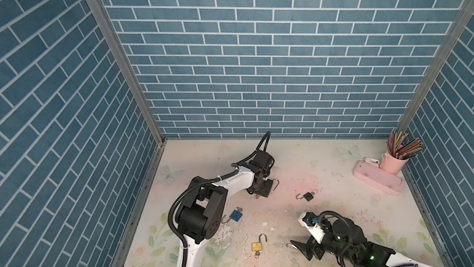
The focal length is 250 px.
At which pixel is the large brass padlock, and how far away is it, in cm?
(256, 246), 88.6 cm
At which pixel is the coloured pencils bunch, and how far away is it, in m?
(398, 144), 1.060 m
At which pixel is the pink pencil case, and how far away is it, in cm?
(373, 175), 107.6 cm
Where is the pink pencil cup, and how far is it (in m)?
(395, 166), 1.058 m
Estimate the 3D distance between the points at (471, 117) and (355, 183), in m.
0.459
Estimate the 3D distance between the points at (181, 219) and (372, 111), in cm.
96.3
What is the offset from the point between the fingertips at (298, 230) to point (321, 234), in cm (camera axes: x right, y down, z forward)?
5.6, -1.4, -9.3
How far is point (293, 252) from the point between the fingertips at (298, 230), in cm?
12.4
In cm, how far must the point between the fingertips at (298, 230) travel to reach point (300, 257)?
13.1
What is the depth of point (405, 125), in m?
1.192
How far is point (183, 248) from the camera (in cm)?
58.7
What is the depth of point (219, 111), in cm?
114.7
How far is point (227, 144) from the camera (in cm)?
122.4
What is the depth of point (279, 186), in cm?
105.9
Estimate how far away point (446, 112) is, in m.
0.930
